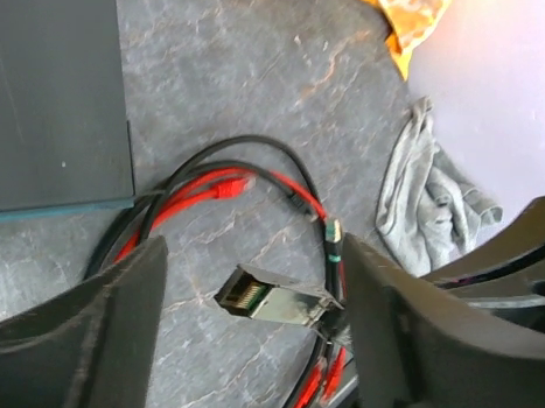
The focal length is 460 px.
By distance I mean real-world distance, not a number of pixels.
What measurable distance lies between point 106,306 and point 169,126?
238 mm

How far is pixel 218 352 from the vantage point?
0.339 m

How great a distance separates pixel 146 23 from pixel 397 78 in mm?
375

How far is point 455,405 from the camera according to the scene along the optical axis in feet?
0.204

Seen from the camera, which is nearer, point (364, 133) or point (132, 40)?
point (132, 40)

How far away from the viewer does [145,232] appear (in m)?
0.278

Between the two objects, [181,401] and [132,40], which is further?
[181,401]

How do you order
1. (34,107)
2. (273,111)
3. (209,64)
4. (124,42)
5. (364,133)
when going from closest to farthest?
(34,107) < (124,42) < (209,64) < (273,111) < (364,133)

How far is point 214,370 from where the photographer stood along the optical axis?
336mm

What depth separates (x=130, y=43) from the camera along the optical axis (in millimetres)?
291

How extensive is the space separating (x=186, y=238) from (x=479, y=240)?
1.505 ft

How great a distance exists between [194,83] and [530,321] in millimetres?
256

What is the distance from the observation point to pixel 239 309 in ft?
0.454

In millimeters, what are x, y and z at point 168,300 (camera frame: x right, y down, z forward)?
(-70, 65, 308)

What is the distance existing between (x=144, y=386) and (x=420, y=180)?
51.0cm

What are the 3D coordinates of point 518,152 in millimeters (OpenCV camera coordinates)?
(312, -66, 584)

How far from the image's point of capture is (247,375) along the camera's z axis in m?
0.362

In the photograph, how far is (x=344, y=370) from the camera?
0.461m

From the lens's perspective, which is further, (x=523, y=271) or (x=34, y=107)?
(x=34, y=107)

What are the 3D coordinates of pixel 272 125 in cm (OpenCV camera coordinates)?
(0.0, -6.8, 39.6)

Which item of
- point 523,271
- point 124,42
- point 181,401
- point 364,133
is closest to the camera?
point 523,271

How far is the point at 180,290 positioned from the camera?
0.315m
